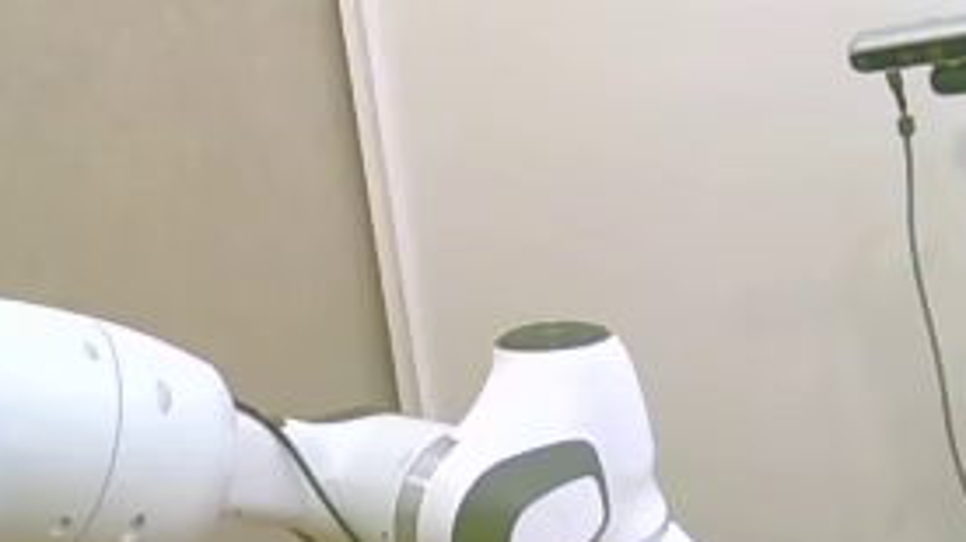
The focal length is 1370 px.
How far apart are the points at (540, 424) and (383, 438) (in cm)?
9.6
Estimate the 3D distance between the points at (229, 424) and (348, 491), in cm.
19.3
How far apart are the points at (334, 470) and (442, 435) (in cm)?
7.0
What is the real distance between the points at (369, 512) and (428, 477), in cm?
4.9
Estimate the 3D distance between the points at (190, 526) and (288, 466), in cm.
17.7
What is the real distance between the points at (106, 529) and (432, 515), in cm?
20.9
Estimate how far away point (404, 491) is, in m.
0.74
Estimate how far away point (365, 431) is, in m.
0.79
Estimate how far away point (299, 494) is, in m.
0.77
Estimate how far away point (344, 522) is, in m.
0.78
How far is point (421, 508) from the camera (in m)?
0.73
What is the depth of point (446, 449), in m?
0.74
